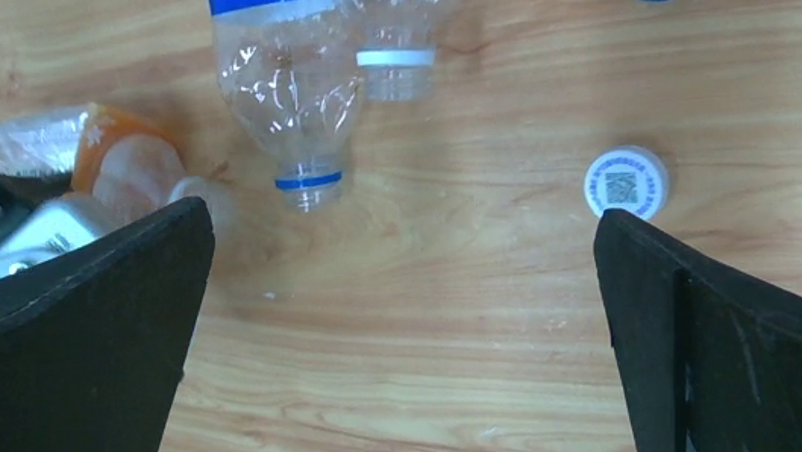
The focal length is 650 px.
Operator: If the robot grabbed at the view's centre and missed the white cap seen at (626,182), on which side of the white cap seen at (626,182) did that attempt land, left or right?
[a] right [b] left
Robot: [b] left
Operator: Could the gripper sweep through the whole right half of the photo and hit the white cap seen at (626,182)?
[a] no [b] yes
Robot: [b] yes
